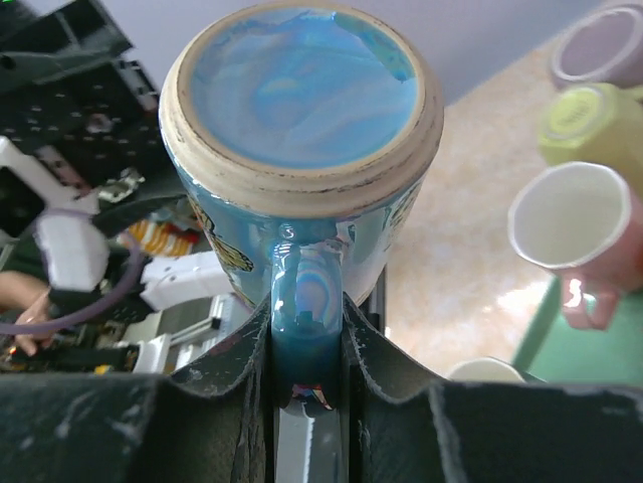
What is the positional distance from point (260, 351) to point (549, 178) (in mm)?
300

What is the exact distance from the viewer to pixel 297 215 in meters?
0.102

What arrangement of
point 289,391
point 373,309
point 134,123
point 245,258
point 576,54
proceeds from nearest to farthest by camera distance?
point 289,391 < point 245,258 < point 134,123 < point 576,54 < point 373,309

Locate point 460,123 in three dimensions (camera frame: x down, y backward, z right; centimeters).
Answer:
(-17.7, -57.2, 20.3)

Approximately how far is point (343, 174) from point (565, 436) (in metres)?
0.075

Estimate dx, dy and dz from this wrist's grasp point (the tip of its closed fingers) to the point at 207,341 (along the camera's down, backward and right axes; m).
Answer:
(0.236, -0.894, -0.299)

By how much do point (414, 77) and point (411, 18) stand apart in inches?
21.00

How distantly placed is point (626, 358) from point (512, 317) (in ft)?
0.343

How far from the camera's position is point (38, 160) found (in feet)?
0.908

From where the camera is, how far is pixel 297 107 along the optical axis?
0.356 ft

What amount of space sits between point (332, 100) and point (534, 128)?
451 millimetres

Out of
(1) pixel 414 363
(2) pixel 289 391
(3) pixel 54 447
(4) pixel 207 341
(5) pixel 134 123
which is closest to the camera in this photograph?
(3) pixel 54 447

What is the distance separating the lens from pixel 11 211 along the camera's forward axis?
0.903ft

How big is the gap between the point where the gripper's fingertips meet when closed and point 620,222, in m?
0.225

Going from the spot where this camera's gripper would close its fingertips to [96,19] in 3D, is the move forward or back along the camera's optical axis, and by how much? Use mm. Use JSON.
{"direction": "forward", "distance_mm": 81}

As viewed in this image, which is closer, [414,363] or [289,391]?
[414,363]

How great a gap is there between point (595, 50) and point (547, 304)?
23.2 cm

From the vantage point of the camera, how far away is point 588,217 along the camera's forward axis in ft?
1.026

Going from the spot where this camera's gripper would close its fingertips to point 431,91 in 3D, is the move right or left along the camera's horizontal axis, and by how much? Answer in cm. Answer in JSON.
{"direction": "right", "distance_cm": 3.4}

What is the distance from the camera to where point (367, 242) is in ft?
0.392

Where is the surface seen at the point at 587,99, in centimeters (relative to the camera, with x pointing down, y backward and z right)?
(-11.5, -30.8, 21.0)

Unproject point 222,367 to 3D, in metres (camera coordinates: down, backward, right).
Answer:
(0.024, -0.078, -0.020)

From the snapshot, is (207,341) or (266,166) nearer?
(266,166)

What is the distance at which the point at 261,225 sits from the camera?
0.107 m

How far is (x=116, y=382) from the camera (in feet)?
0.112

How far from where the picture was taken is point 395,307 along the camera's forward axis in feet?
1.782

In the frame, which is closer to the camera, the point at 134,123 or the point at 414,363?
the point at 414,363
